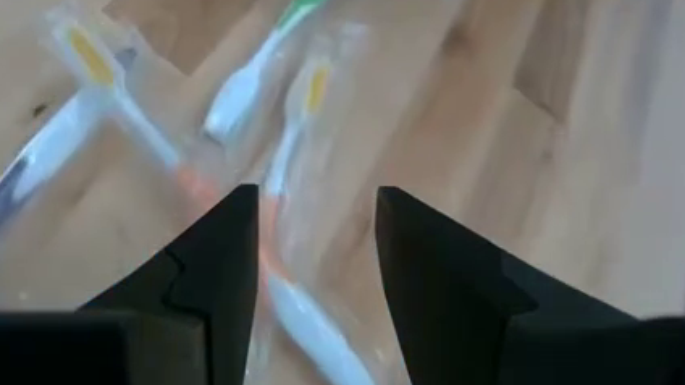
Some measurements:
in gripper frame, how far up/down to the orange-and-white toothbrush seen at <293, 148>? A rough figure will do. 4cm down.
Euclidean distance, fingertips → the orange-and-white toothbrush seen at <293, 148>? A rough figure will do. Around 11cm.
